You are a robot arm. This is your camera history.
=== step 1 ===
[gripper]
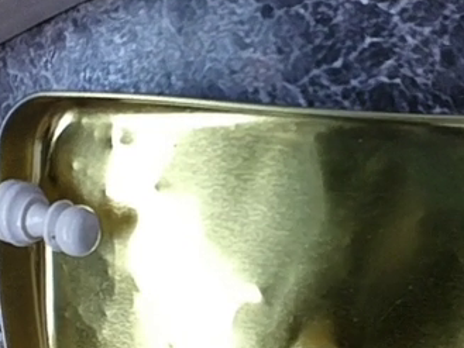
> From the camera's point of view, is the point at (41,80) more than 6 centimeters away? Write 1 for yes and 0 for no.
1
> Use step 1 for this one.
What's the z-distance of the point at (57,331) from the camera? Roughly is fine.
13 centimeters
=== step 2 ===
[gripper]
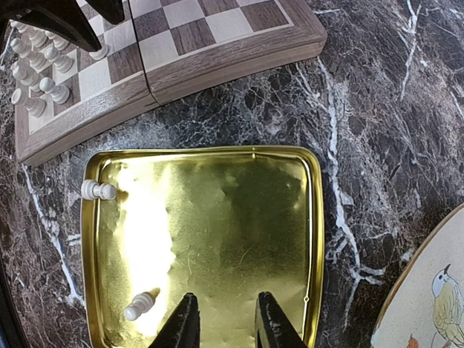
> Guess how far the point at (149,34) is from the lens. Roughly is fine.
18 centimeters
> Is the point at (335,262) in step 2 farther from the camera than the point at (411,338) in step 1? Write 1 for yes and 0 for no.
1
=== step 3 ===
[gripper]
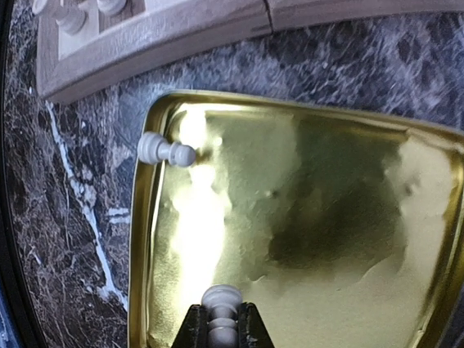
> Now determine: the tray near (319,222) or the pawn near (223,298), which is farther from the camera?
the tray
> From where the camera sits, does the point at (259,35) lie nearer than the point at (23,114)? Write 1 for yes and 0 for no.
1
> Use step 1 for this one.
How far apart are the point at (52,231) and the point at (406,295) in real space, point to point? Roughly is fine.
8 centimeters
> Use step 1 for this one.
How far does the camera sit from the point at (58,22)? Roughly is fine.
12 centimeters
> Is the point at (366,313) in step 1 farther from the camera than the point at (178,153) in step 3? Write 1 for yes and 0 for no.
0
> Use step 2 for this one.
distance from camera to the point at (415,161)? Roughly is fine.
18 centimeters
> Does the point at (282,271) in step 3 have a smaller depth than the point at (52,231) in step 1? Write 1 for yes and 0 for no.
0
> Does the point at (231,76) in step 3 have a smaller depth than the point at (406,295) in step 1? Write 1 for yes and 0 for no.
0
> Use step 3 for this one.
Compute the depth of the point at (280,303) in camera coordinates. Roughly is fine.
13 centimeters
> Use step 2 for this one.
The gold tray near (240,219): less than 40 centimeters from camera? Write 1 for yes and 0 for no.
1
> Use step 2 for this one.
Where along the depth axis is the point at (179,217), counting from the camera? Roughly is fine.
18 centimeters
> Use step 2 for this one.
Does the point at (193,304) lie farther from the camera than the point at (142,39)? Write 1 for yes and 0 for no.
0
